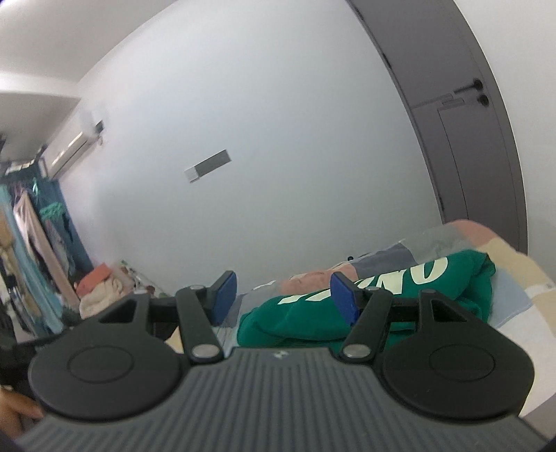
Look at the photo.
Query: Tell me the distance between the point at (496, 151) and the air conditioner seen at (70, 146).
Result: 10.1 feet
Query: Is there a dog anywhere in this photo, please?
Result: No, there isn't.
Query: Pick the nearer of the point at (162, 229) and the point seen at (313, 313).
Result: The point seen at (313, 313)
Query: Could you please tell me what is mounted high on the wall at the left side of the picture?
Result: It is a white air conditioner.
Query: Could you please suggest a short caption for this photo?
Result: Gripper view of a tilted bedroom
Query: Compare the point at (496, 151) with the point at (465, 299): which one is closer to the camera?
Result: The point at (465, 299)
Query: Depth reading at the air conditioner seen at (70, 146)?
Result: 5.6 feet
